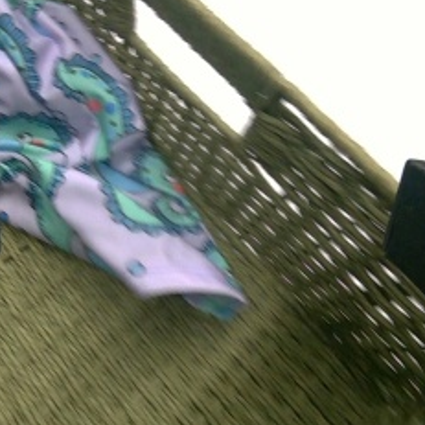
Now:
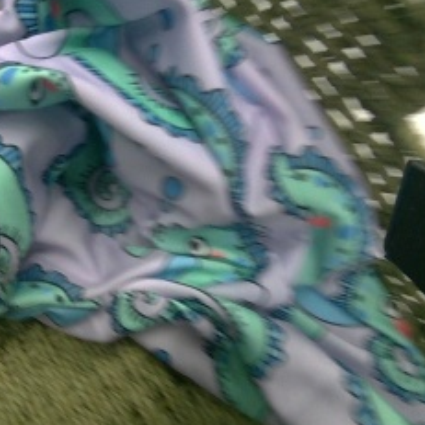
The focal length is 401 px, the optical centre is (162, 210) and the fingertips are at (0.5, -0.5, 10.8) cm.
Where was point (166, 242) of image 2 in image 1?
[0, 133]
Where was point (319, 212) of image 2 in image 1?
[87, 94]
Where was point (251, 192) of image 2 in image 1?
[43, 84]
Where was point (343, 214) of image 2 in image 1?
[105, 95]
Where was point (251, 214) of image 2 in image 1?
[44, 99]
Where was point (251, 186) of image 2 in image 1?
[43, 81]
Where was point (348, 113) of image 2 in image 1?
[112, 41]
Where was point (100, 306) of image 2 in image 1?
out of view
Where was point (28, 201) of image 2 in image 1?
out of view
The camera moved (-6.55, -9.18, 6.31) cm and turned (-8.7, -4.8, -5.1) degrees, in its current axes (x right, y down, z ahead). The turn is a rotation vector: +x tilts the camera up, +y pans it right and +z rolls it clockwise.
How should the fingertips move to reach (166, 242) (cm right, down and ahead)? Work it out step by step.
Same point in image 1: (0, 133)
Lens distortion: small
Corrected for the turn = (0, 133) rotated by (8.7, 4.8, 5.1) degrees = (42, 58)
Parallax in y = 58 - 242 = -184 px
Pixels from centre = 58 - 210 = -152 px
Depth = (focal length * move down - pixels from centre * move ahead) / parallax = (401 * (-9.18) - (-152) * 6.31) / (-184) = (-3681.18 - (-959.12)) / (-184) = -2722.06 / (-184) = 14.8 cm
Right of the camera = (x - centre x) * depth / focal length = (166 - 162) * 14.8 / 401 = 0.1 cm
Down from the camera = (y - centre y) * depth / focal length = (242 - 210) * 14.8 / 401 = 1.2 cm
Offset = (right, down, depth) - fingertips = (0.1, 1.2, 14.8) - (0.5, -0.5, 10.8) = (-0.4, 1.7, 4.0) cm
Would closing now pinch that exact spot? no
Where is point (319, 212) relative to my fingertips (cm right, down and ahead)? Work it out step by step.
Same point in image 1: (87, 94)
Lens distortion: small
Corrected for the turn = (87, 94) rotated by (8.7, 4.8, 5.1) degrees = (132, 21)
Parallax in y = 21 - 212 = -191 px
Pixels from centre = 21 - 210 = -189 px
Depth = (focal length * move down - pixels from centre * move ahead) / parallax = (401 * (-9.18) - (-189) * 6.31) / (-191) = (-3681.18 - (-1192.59)) / (-191) = -2488.59 / (-191) = 13.0 cm
Right of the camera = (x - centre x) * depth / focal length = (319 - 162) * 13.0 / 401 = 5.1 cm
Down from the camera = (y - centre y) * depth / focal length = (212 - 210) * 13.0 / 401 = 0.1 cm
Offset = (right, down, depth) - fingertips = (5.1, 0.1, 13.0) - (0.5, -0.5, 10.8) = (4.6, 0.6, 2.2) cm
Would closing now pinch that exact spot? no
